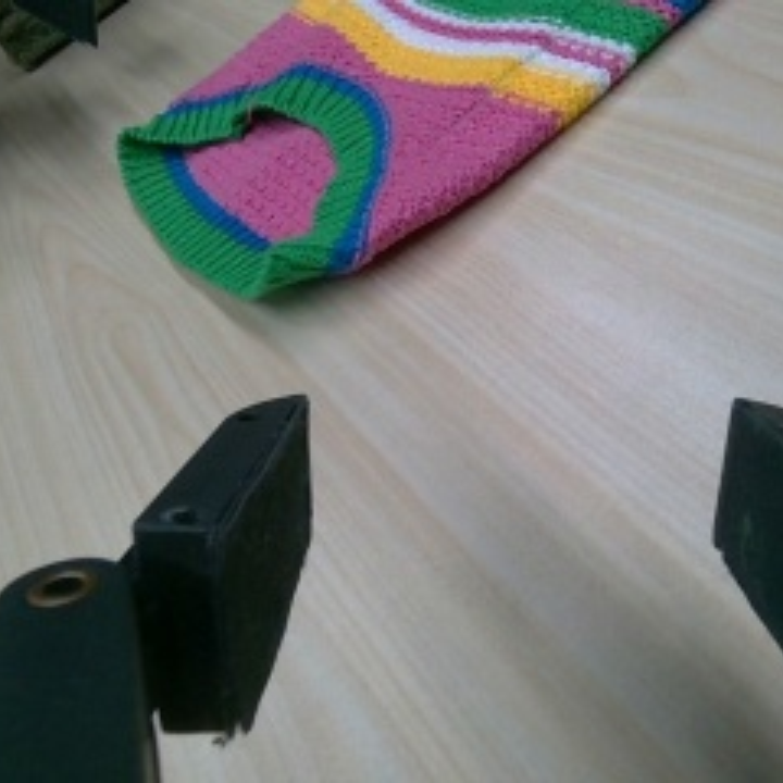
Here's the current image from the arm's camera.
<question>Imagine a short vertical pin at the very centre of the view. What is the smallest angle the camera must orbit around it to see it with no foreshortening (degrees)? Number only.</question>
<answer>49</answer>
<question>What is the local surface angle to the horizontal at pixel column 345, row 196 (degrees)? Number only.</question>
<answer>13</answer>
